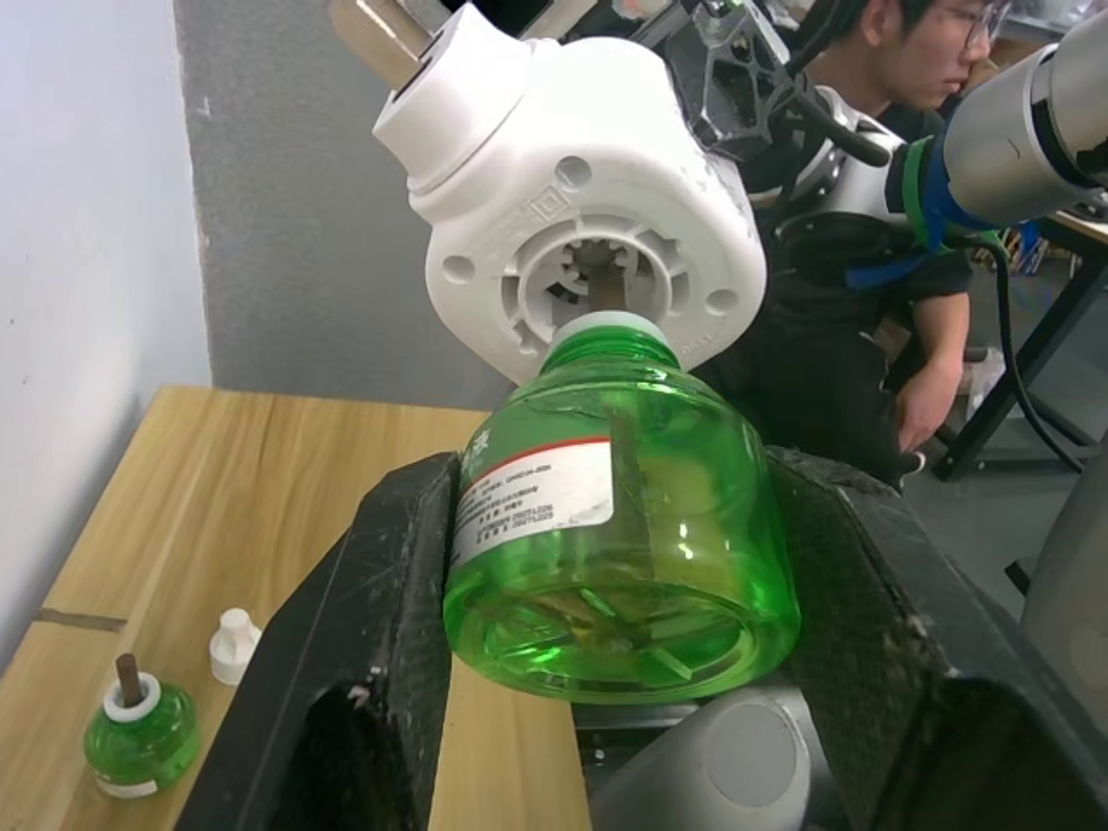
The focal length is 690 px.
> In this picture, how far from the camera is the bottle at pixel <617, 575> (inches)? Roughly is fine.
3 inches
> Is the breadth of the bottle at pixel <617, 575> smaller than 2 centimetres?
No
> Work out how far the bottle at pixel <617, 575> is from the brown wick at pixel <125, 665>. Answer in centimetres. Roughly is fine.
29 centimetres
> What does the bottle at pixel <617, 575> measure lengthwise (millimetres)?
55 millimetres
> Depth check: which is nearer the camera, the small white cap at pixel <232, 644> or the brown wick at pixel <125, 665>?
The brown wick
